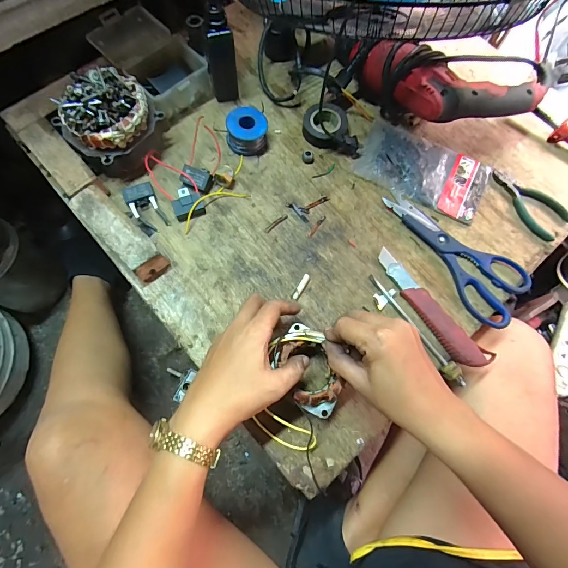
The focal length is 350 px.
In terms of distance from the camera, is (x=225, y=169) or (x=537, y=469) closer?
(x=537, y=469)

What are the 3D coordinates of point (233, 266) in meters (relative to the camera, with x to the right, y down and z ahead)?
(-0.061, -0.021, 0.426)

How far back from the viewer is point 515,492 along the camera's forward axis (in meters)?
0.26

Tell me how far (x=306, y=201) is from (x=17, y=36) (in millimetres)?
435

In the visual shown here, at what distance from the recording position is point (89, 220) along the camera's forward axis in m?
0.40

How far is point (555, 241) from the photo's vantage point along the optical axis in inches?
17.64

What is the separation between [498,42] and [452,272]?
44.3 centimetres

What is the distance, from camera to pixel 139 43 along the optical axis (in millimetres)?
475

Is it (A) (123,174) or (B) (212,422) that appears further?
(A) (123,174)

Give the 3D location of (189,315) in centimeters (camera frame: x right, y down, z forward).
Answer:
(-10.9, 3.7, 40.5)

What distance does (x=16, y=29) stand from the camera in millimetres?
451

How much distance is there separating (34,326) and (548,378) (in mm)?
886

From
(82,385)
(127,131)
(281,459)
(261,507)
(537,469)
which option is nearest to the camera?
(537,469)

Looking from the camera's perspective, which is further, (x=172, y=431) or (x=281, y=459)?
(x=281, y=459)

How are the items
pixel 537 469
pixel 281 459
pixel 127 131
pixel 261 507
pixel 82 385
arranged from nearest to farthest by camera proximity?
1. pixel 537 469
2. pixel 281 459
3. pixel 127 131
4. pixel 82 385
5. pixel 261 507

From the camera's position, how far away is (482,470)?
0.27 m

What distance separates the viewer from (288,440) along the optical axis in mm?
367

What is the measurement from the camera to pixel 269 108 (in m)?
0.50

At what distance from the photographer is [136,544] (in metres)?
0.24

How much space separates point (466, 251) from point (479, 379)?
158 mm

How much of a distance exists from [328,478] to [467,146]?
0.47 meters

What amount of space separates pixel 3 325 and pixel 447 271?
720mm

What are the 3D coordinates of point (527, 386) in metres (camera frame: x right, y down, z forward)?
(0.298, 0.125, 0.429)
